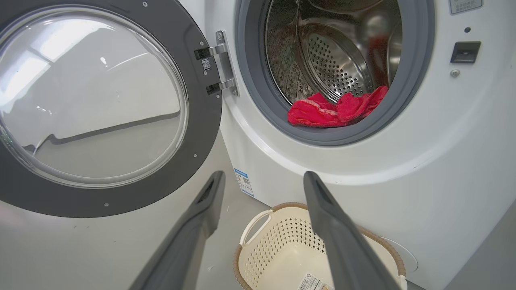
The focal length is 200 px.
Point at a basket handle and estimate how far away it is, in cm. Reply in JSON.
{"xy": [266, 212], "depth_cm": 45.2}
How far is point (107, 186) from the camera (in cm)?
38.6
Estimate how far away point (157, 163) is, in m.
0.440
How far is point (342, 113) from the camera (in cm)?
38.4
